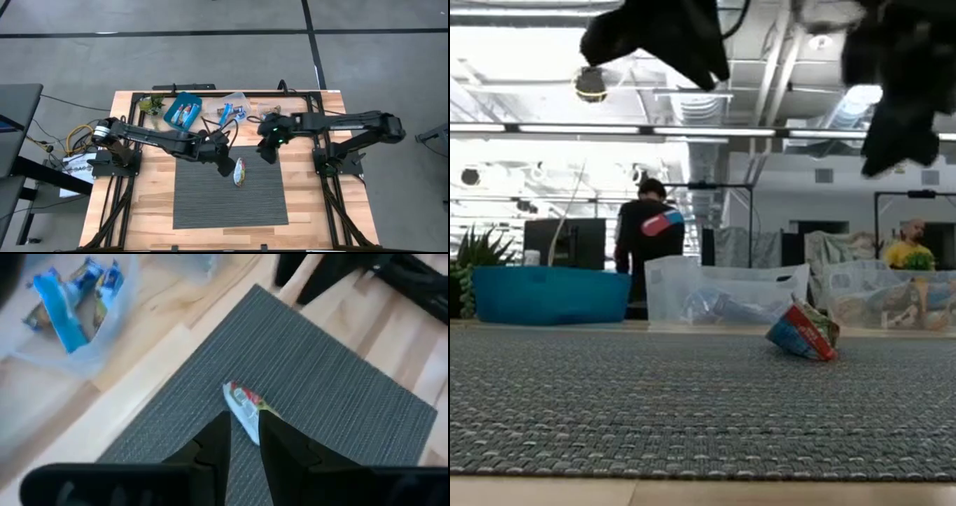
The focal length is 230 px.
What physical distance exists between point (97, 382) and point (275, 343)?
261mm

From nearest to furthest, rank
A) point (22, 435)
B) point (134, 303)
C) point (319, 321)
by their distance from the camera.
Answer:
point (22, 435) → point (134, 303) → point (319, 321)

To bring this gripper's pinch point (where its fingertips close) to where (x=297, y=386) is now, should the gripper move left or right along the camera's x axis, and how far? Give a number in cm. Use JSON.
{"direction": "right", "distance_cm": 9.7}

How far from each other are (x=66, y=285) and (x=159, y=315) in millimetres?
123

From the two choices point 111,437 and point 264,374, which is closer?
point 111,437

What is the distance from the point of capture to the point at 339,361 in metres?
0.356

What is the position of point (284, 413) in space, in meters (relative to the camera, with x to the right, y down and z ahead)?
(0.083, 0.044, 0.321)

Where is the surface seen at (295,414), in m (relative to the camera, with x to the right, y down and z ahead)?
(0.100, 0.046, 0.323)

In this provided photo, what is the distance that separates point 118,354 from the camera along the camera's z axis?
316 millimetres

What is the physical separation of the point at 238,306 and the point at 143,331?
152 mm

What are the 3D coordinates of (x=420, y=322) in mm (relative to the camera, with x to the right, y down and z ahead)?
(347, -106, 400)

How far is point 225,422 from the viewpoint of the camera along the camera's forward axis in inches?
3.56

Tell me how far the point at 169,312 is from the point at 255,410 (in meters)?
0.196

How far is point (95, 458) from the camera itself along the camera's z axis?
0.903 feet

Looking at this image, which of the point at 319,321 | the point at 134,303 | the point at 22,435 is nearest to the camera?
the point at 22,435

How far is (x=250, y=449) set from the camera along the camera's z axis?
0.989ft

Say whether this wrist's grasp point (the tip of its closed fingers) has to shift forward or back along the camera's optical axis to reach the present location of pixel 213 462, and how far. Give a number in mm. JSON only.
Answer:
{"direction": "back", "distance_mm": 49}

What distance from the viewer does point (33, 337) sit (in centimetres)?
30.6

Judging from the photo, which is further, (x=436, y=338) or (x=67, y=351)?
(x=436, y=338)

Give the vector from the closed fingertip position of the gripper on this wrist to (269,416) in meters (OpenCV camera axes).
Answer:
(0.008, -0.004, -0.013)

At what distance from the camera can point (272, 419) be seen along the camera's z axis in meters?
0.094

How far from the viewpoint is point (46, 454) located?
10.61 inches

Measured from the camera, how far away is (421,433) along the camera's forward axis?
33.9 centimetres

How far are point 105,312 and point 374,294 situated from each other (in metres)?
0.448

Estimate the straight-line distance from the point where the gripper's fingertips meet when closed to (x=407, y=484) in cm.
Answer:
7.6

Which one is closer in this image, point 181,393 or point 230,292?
point 181,393

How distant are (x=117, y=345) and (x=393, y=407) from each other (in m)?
0.423
